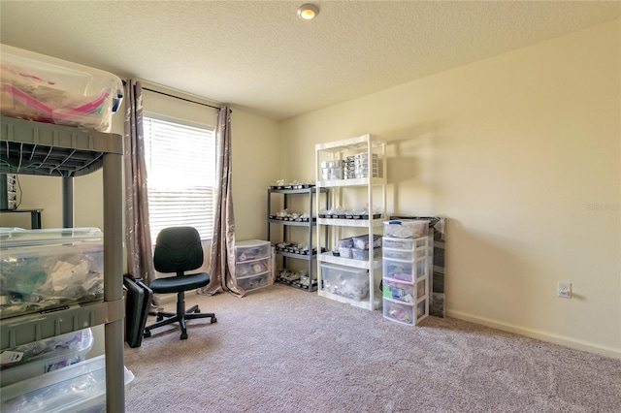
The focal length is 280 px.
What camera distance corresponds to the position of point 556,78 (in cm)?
225

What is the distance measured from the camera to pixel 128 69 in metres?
2.68

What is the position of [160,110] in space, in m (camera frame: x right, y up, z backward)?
(-1.71, 1.10, -3.18)

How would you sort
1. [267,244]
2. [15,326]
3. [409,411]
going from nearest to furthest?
[15,326] → [409,411] → [267,244]

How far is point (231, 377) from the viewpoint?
6.03 feet

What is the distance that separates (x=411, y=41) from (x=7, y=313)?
2743 millimetres

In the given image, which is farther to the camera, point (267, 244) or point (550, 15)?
point (267, 244)

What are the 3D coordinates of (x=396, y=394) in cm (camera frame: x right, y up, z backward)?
(52, -113, -167)

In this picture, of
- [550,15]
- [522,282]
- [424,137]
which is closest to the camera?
[550,15]

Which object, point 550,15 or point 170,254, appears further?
point 170,254

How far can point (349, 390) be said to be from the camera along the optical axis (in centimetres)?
171

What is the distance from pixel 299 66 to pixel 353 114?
3.69 ft

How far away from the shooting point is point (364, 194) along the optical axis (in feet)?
11.5

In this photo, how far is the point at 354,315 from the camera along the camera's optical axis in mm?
2816

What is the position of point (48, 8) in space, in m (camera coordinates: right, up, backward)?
(-1.73, 1.31, -1.83)

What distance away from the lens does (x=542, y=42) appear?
2.29m

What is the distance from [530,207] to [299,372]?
2297 millimetres

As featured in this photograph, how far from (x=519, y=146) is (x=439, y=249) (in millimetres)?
1162

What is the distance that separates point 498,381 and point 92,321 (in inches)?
87.0

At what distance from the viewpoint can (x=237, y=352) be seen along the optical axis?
214 cm

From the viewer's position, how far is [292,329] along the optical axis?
2520mm

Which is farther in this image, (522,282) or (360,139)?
(360,139)

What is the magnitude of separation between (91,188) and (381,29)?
298 cm
